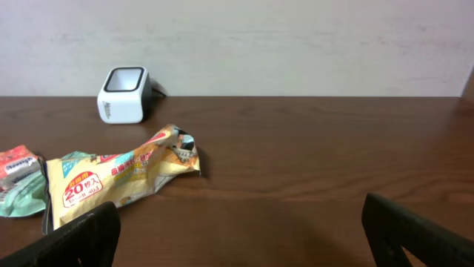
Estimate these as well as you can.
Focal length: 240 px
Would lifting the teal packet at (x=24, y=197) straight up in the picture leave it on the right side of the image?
No.
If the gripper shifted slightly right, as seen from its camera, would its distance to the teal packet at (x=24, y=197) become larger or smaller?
Larger.
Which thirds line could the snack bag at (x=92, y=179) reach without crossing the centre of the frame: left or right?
Left.
